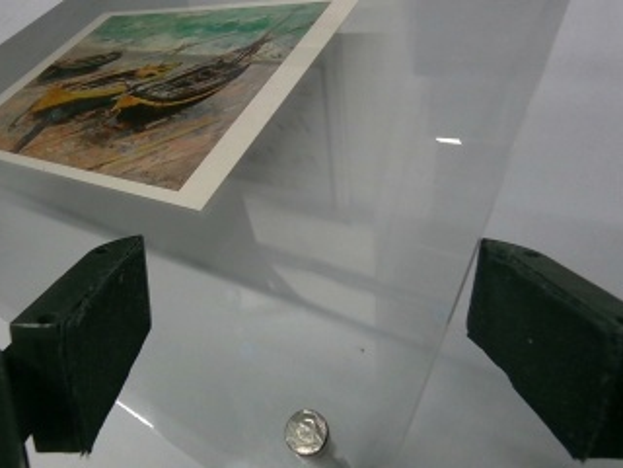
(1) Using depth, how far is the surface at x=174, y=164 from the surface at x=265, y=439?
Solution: 97 mm
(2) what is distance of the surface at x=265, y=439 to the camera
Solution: 140 mm
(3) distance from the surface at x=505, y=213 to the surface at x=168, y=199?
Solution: 110 mm
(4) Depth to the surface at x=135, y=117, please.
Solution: 165 mm
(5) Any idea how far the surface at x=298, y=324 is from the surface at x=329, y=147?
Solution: 77 mm
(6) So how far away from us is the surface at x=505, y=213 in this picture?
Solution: 147 mm
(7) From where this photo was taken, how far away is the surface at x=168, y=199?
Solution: 127 mm
